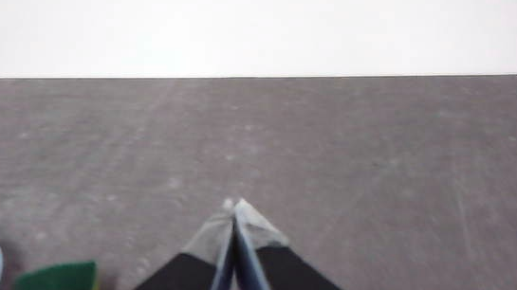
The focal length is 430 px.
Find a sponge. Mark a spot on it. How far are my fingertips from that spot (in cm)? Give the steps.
Where the fingertips would meet: at (234, 213), depth ~ 13.4 cm
Sponge: at (56, 279), depth ~ 36.3 cm
Ahead = object depth - fingertip depth = 36.3 - 13.4 = 22.9 cm
Right of the fingertips ~ -15.1 cm
Down from the fingertips ~ 9.9 cm
Straight-line distance = sqrt(ahead**2 + right**2 + down**2) = sqrt(22.9**2 + (-15.1)**2 + 9.9**2) = 29.2 cm
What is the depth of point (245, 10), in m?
0.744
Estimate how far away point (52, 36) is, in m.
0.812
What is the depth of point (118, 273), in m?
0.408
